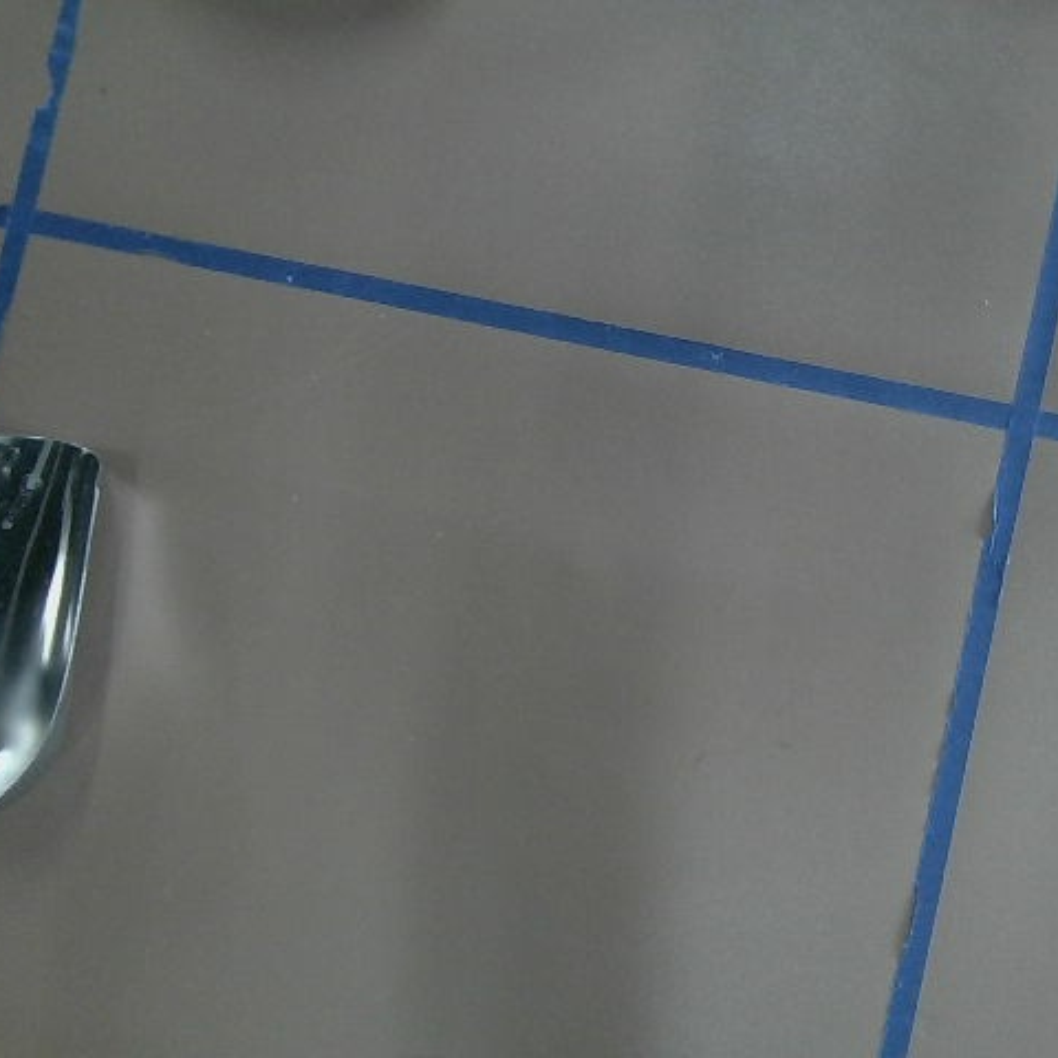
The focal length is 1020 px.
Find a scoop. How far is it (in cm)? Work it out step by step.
Position in the image: (29, 483)
Edges: (34, 439), (34, 772)
Size in the image = 772 − 439 = 333 px
True size ≈ 12.6 cm
Depth = focal length × true size ÷ size in the image = 1020 × 12.6 ÷ 333 = 38.6 cm
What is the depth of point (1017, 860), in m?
0.378
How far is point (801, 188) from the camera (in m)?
0.392
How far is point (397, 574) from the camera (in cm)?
39.1
